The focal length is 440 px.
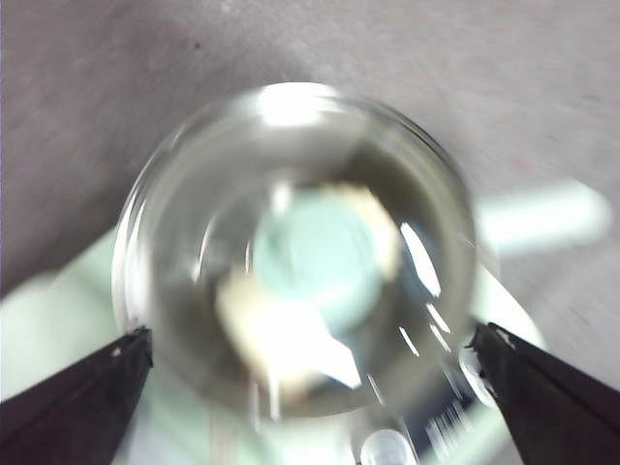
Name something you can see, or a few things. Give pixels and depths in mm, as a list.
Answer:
- lid (301,252): 161 mm

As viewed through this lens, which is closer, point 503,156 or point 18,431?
point 18,431

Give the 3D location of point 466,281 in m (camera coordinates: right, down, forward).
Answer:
(0.069, 0.022, 0.204)

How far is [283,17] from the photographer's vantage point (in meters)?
0.354

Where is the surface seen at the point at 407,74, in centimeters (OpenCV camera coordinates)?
(7.4, -13.1, 36.3)

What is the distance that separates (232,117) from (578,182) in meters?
0.314

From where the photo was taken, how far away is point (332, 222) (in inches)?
6.43

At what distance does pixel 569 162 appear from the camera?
373mm

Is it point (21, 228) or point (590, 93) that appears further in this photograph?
point (590, 93)

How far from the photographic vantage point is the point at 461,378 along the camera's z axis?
27.1 centimetres

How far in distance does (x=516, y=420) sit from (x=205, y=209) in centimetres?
15.2

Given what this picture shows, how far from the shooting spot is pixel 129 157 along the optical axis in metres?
0.327

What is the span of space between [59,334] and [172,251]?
0.083 m

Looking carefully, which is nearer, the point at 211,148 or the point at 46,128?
the point at 211,148

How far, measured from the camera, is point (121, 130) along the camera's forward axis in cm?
32.9

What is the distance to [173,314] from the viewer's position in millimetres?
199

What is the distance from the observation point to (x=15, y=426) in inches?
2.99

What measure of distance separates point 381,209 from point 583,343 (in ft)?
0.832
